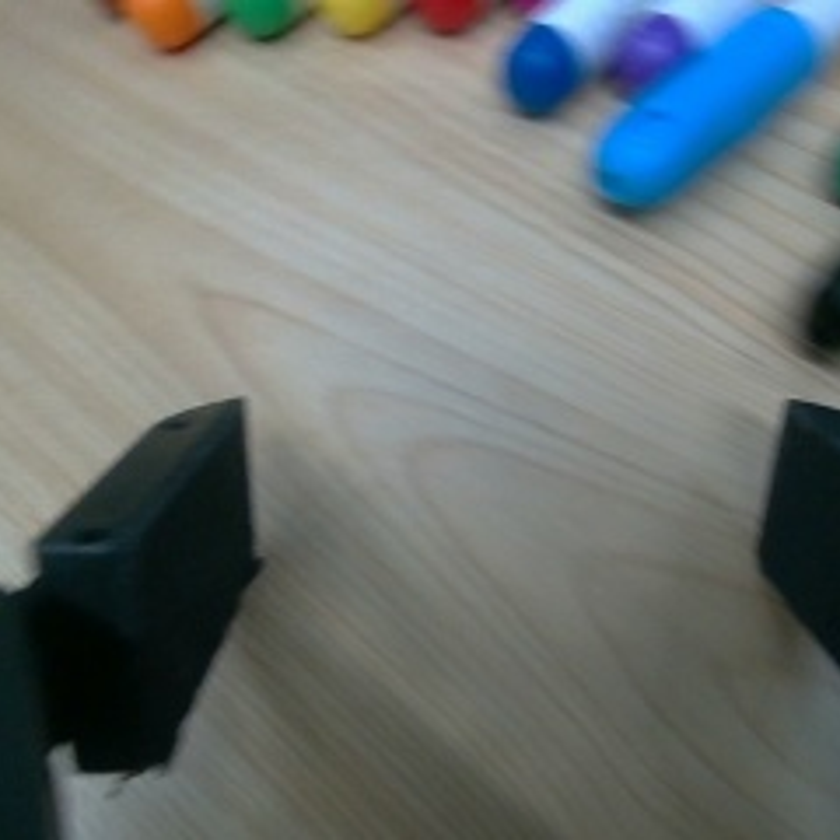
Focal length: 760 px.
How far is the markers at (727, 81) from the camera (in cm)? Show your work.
True size ~ 1.5 cm
Edge pixels: (706, 54), (760, 123)
Size in the image = sqrt((760 - 706)**2 + (123 - 54)**2) = 88 px
Depth = focal length * true size / size in the image = 760 * 1.5 / 88 = 13.0 cm
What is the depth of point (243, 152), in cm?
14.5
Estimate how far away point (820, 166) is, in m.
0.14
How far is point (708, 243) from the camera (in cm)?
13.1
